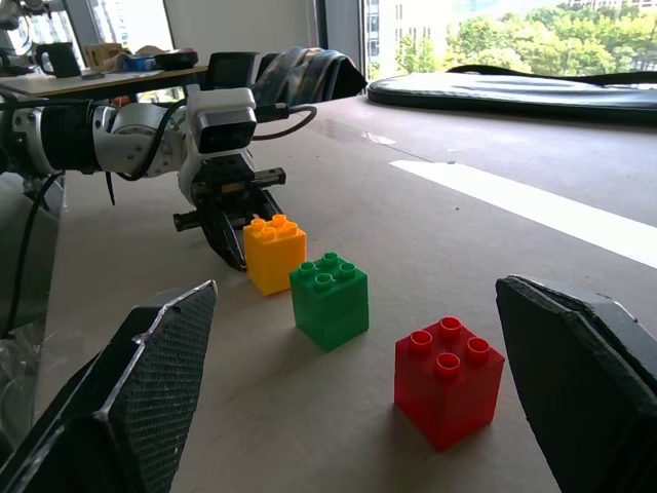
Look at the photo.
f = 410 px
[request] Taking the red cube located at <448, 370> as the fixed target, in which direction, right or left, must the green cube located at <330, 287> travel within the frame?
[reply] right
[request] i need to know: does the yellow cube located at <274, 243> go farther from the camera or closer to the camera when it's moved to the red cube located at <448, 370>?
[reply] closer
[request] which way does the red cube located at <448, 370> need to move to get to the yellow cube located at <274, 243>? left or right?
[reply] left
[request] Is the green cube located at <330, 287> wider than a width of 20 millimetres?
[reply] yes
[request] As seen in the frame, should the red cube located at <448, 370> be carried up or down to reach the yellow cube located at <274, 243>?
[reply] up
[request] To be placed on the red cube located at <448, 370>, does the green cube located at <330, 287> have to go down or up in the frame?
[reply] down
